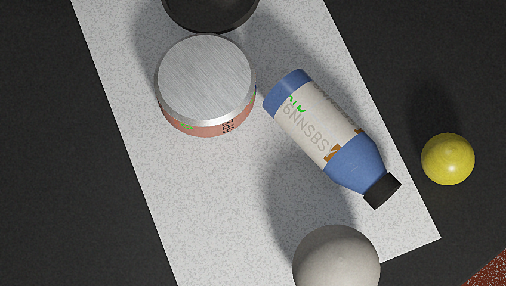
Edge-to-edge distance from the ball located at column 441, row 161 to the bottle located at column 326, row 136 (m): 0.025 metres
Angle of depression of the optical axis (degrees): 70 deg
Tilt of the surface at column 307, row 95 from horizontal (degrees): 11 deg
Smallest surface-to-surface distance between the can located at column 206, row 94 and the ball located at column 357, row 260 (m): 0.114 metres
